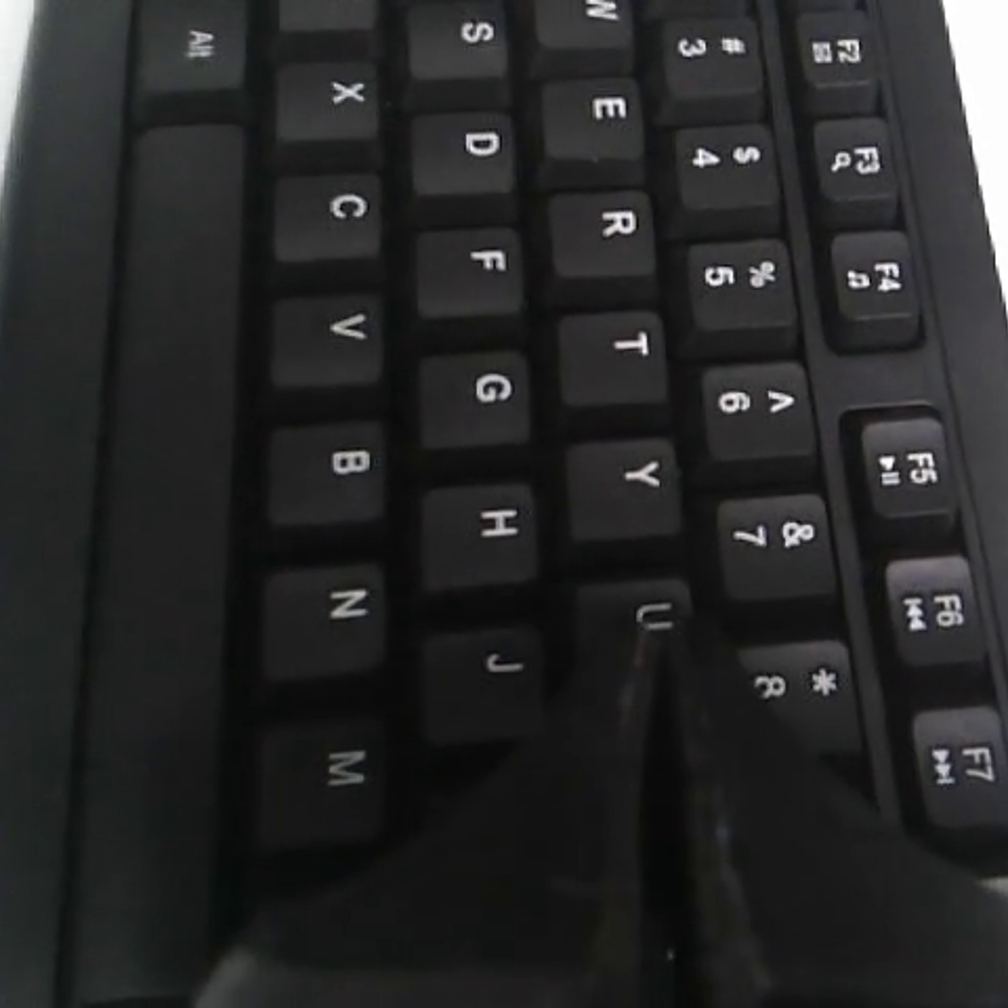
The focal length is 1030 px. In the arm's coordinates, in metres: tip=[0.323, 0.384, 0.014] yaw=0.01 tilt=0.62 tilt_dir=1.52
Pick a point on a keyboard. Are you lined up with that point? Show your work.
Keyboard: pixel (442, 341)
Where the gripper would land if lowered straight down: (656, 753)
Error right in the picture ≈ -0.029 m
Error up in the picture ≈ 0.054 m
Picture right, in the arm's axes = (cos(yaw), sin(yaw)) = (cos(0.01), sin(0.01)) = (1.000, 0.010)
Picture up, in the arm's axes = (-sin(yaw), cos(yaw)) = (-0.010, 1.000)
Move = error right * picture right + error up * picture up = -0.029 * (1.000, 0.010) + 0.054 * (-0.010, 1.000) = (-0.030, 0.054) m
Target = tip + move = (0.323, 0.384) + (-0.030, 0.054) = (0.293, 0.438) m
Distance to move = sqrt((-0.030)^2 + 0.054^2) = 0.062 m
Lined up (within 0.02 m)? 0.062 >= 0.02, so no
